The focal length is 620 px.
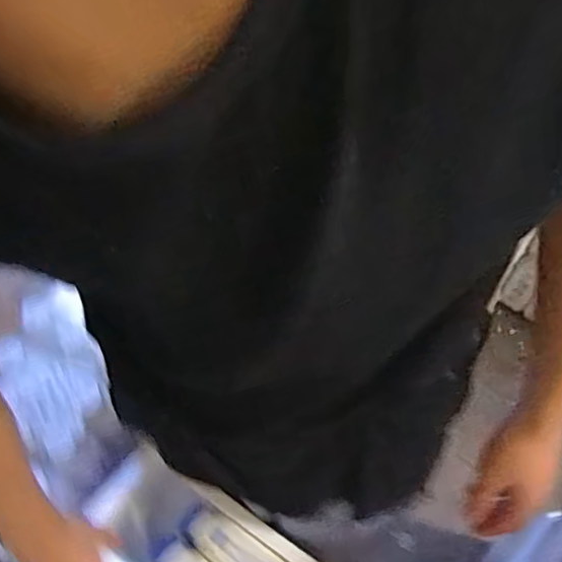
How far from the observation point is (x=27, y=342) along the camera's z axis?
83.6 centimetres

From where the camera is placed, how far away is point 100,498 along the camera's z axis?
0.633 metres

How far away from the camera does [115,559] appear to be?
0.608 m

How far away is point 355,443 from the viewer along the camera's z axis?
453 millimetres

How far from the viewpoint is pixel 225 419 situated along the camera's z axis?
450 mm

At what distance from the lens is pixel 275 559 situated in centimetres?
61.6

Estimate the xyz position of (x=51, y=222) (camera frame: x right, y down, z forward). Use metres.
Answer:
(-0.147, -0.032, 0.412)

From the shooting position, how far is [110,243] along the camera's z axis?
422mm

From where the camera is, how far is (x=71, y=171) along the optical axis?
0.394 meters

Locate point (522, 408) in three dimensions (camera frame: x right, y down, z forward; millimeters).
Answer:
(192, 104, 487)

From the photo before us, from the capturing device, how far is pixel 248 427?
45.1cm

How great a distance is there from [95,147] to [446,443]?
0.377 m

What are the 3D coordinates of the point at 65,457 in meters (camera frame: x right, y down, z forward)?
(-0.277, 0.226, 0.753)
